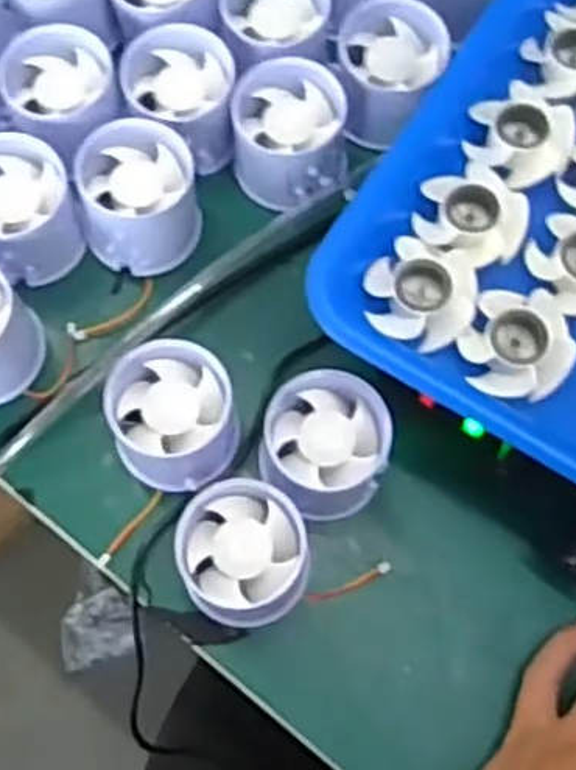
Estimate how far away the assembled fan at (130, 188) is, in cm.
45.3
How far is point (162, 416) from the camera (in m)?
0.401
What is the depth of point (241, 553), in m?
0.386
